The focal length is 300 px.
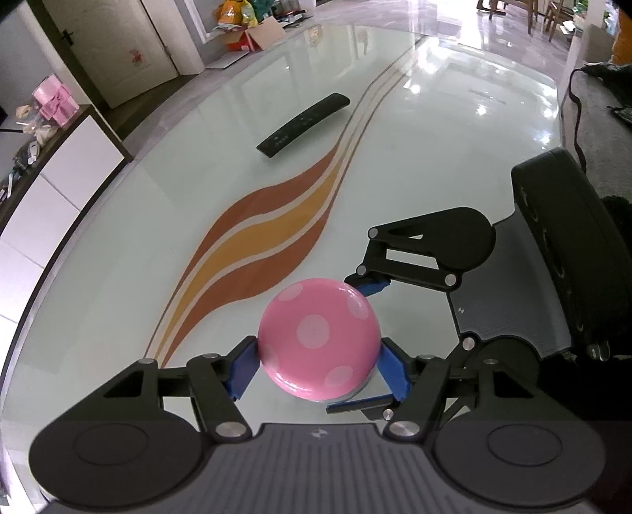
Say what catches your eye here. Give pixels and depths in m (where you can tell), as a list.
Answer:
- glass table (435,119)
- black remote (304,125): 0.395 m

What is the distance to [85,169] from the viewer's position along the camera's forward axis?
1.052m

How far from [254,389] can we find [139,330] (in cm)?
17.5

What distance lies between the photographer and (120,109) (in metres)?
1.605

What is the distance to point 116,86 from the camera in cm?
146.0

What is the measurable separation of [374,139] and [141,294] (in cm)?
38.3

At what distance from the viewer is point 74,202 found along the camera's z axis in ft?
3.545

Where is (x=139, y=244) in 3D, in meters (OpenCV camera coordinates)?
(-0.264, -0.041, 0.378)

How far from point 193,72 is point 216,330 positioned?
212.5cm

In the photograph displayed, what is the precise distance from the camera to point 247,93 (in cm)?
50.2

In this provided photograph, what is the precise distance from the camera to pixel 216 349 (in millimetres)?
293

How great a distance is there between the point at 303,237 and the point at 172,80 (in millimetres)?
2167

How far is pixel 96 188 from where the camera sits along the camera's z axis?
116.5 cm

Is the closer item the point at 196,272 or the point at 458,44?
the point at 196,272

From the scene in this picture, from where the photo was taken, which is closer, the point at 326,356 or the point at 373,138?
the point at 326,356

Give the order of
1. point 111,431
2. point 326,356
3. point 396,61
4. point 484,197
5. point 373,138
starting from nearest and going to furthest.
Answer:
1. point 111,431
2. point 326,356
3. point 484,197
4. point 373,138
5. point 396,61

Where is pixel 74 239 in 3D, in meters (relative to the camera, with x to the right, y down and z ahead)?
(-1.274, -0.171, 1.147)

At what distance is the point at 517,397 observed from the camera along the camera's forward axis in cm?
6.9
